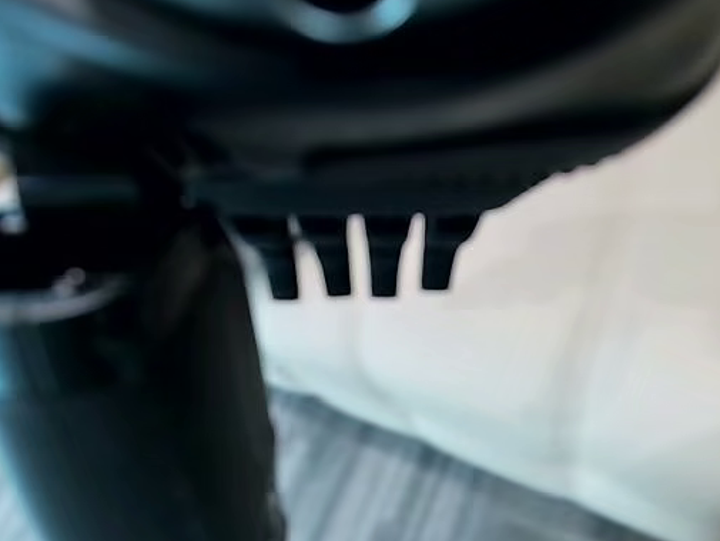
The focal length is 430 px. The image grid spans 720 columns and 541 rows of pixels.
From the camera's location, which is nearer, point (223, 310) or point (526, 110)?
point (526, 110)

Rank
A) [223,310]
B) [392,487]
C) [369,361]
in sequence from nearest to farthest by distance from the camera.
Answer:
[223,310] < [369,361] < [392,487]

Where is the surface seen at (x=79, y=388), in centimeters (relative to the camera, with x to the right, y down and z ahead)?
(-3.9, 1.7, 6.1)

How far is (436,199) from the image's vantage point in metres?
0.074

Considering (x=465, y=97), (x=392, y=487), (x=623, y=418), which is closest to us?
(x=465, y=97)

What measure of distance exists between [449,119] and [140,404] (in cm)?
6.0

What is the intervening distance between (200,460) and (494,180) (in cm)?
6.8

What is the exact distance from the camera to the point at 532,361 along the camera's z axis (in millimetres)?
298

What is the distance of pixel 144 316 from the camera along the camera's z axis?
2.47 inches

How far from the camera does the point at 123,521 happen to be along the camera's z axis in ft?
0.229

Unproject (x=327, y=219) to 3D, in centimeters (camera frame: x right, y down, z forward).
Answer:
(-0.8, -1.2, 10.6)

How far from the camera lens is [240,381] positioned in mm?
79

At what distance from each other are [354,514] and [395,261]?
0.826 metres

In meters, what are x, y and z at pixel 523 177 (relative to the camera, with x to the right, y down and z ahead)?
(0.026, -0.015, 0.069)

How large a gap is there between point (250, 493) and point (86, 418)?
0.118 feet

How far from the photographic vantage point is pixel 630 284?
26.0 centimetres

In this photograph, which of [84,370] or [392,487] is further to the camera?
[392,487]

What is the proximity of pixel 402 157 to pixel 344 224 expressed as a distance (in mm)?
53

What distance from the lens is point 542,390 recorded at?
300 millimetres

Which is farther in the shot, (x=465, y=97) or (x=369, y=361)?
(x=369, y=361)

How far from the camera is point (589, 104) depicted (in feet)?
0.179

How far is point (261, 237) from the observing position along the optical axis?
0.111 metres
